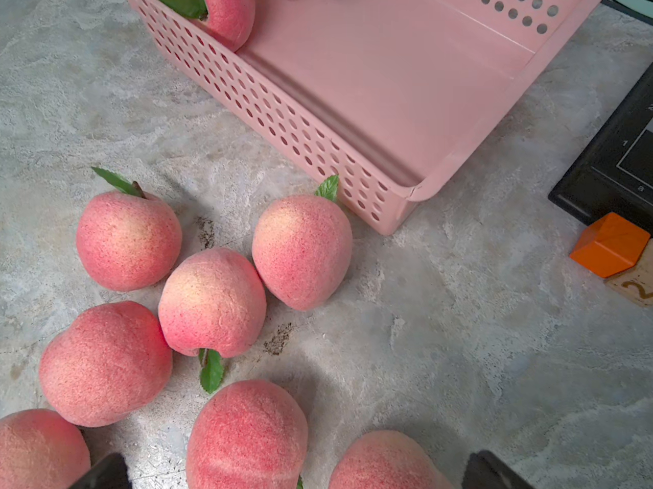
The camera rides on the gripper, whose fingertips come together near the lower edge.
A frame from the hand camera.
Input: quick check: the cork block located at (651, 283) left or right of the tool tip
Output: right
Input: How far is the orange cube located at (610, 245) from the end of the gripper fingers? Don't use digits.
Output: two hundred eighty-three millimetres
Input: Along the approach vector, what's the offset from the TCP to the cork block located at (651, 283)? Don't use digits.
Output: one hundred fifty millimetres
